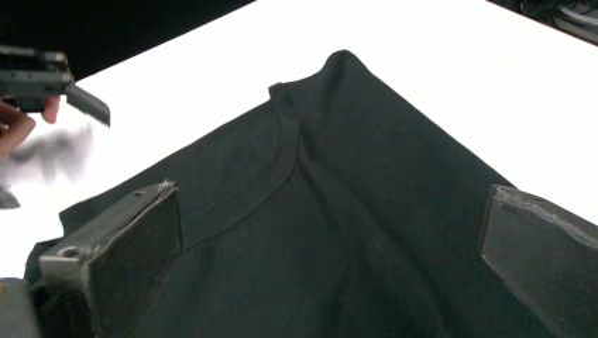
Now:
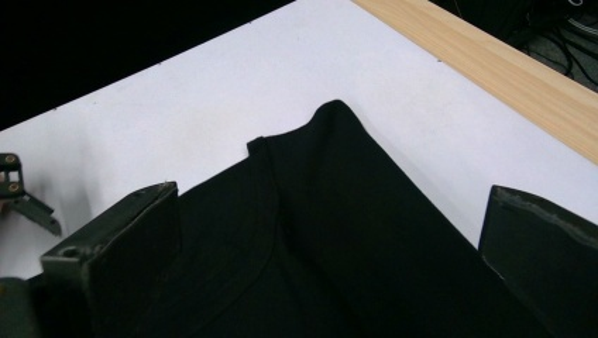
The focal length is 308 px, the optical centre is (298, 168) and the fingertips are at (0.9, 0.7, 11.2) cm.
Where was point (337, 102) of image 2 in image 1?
[345, 51]
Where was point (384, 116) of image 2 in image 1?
[393, 62]
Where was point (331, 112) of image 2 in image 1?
[340, 60]
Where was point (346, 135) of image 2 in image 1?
[355, 77]
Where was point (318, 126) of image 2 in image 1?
[329, 72]
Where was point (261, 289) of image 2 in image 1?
[288, 190]
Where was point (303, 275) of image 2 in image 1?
[324, 178]
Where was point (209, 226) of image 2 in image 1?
[239, 150]
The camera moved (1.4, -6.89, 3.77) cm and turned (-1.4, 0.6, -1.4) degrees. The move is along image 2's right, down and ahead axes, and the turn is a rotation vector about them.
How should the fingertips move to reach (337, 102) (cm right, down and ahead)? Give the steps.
Match in image 1: (345, 51)
Lens distortion: small
With the camera's turn undone = (345, 51) rotated by (1.4, -0.6, 1.4) degrees = (345, 44)
Disparity in y = 44 − 102 = -58 px
Pixels from centre = 44 − 168 = -124 px
Depth = (focal length × move down − pixels from centre × move ahead) ÷ disparity = (308 × (-6.89) − (-124) × 3.77) ÷ (-58) = (-2122.12 − (-467.48)) ÷ (-58) = -1654.64 ÷ (-58) = 28.5 cm
Right of the camera = (x − centre x) × depth ÷ focal length = (337 − 298) × 28.5 ÷ 308 = 3.6 cm
Down from the camera = (y − centre y) × depth ÷ focal length = (102 − 168) × 28.5 ÷ 308 = -6.1 cm
Offset = (right, down, depth) − fingertips = (3.6, -6.1, 28.5) − (0.9, 0.7, 11.2) = (2.7, -6.8, 17.3) cm
Between the fingers? no
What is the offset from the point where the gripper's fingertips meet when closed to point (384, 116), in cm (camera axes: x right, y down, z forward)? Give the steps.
Match in image 1: (393, 62)
Lens distortion: small
With the camera's turn undone = (393, 62) rotated by (1.4, -0.6, 1.4) degrees = (393, 56)
Disparity in y = 56 − 116 = -60 px
Pixels from centre = 56 − 168 = -112 px
Depth = (focal length × move down − pixels from centre × move ahead) ÷ disparity = (308 × (-6.89) − (-112) × 3.77) ÷ (-60) = (-2122.12 − (-422.24)) ÷ (-60) = -1699.88 ÷ (-60) = 28.3 cm
Right of the camera = (x − centre x) × depth ÷ focal length = (384 − 298) × 28.3 ÷ 308 = 7.9 cm
Down from the camera = (y − centre y) × depth ÷ focal length = (116 − 168) × 28.3 ÷ 308 = -4.8 cm
Offset = (right, down, depth) − fingertips = (7.9, -4.8, 28.3) − (0.9, 0.7, 11.2) = (7.0, -5.5, 17.1) cm
Between the fingers? no
